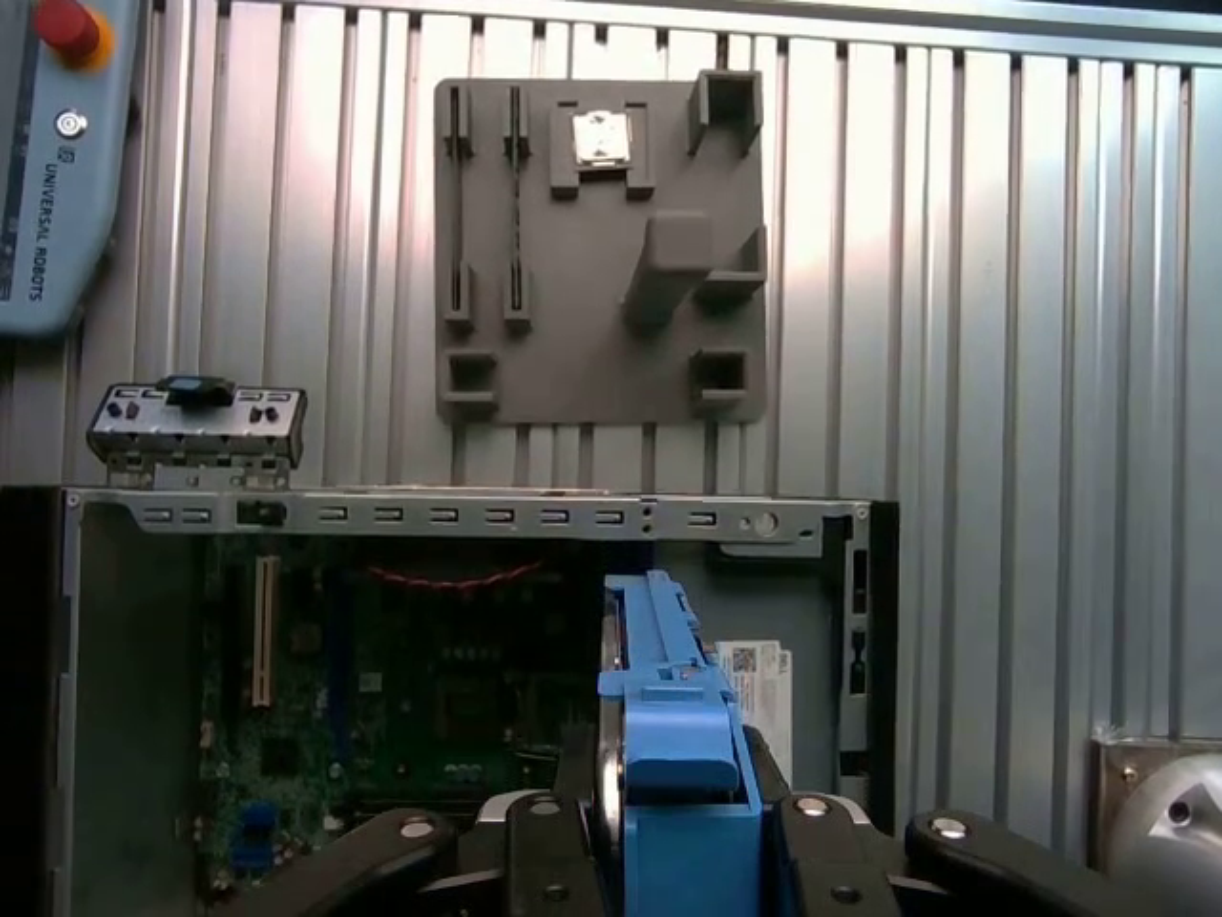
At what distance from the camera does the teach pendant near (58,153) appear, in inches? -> Approximately 16.9 in.
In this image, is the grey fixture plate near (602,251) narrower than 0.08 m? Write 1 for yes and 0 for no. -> 0
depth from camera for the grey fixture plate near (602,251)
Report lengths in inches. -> Approximately 18.6 in.
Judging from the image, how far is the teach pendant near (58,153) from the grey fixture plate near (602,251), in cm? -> Approximately 31.9 cm.
